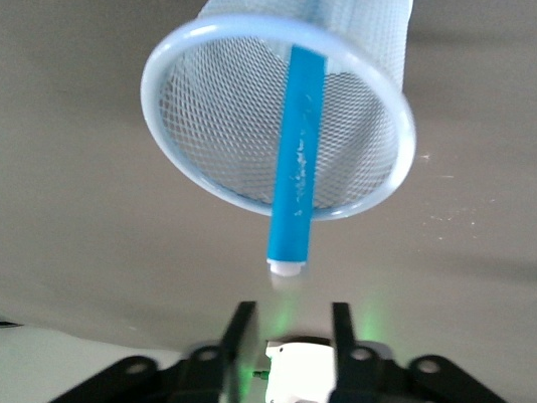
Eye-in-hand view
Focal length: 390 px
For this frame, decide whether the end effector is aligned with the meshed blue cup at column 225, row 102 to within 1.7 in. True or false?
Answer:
false
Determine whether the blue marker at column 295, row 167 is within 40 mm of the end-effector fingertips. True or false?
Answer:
false
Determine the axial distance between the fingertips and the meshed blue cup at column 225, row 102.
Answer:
approx. 0.4 in
